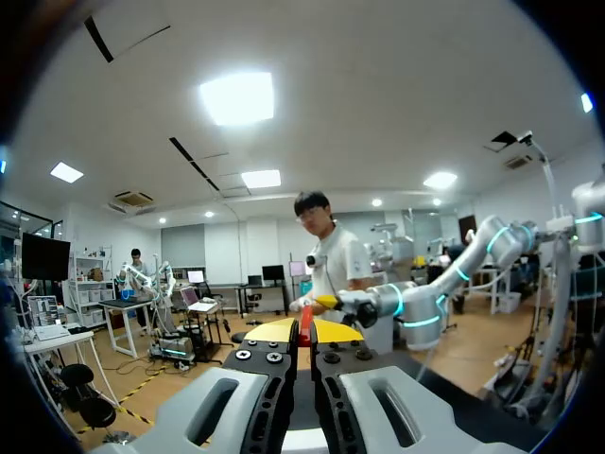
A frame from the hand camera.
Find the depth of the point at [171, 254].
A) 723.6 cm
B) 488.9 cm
B
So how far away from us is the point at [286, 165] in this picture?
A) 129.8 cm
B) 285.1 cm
B
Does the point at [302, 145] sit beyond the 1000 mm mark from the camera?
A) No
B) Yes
B
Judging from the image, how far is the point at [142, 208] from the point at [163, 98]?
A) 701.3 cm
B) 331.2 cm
B
